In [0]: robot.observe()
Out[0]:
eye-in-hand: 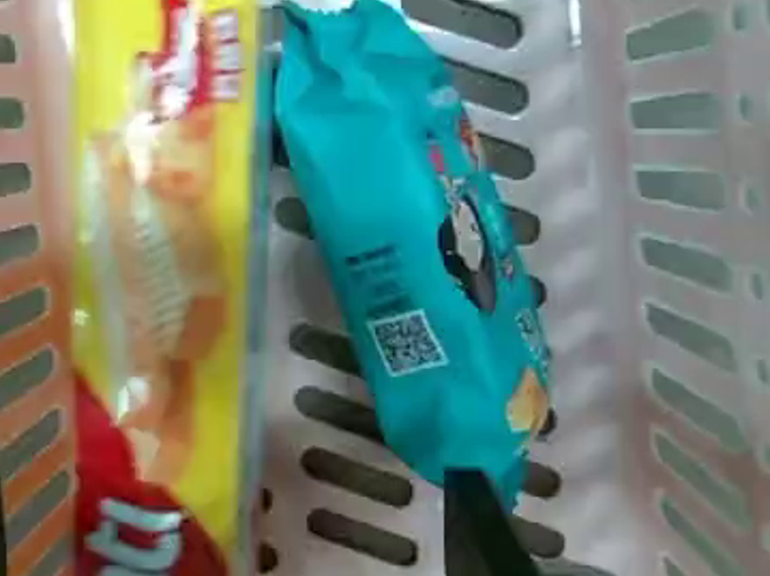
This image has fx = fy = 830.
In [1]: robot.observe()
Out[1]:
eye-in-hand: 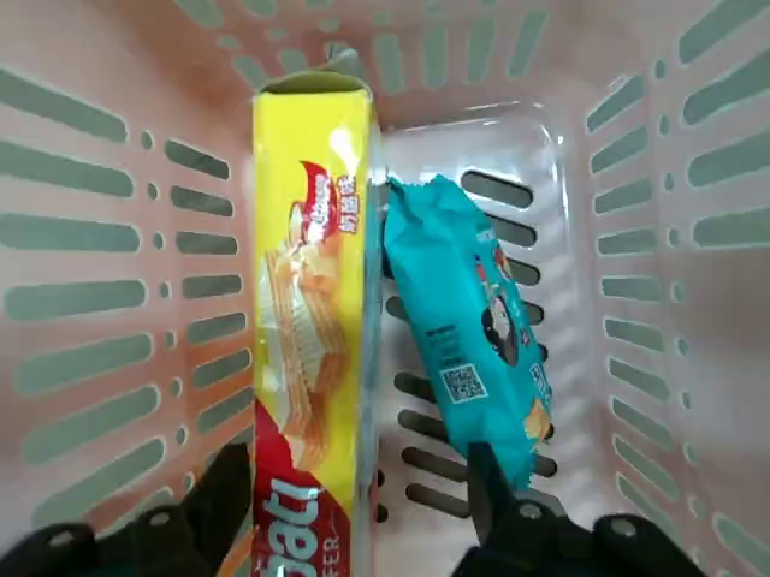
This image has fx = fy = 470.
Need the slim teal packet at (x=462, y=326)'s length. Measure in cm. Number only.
12.5
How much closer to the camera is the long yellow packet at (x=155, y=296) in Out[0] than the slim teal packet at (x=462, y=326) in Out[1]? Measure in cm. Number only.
3.1
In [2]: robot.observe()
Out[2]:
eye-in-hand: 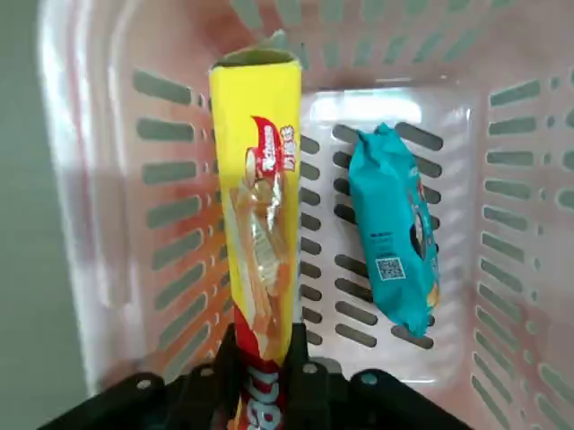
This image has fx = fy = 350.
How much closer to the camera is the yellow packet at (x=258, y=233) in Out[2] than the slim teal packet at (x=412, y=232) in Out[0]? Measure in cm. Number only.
6.1
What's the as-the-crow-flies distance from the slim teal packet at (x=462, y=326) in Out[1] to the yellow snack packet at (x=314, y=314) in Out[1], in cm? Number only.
6.6
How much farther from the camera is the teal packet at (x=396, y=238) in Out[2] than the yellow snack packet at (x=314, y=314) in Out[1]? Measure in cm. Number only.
7.1
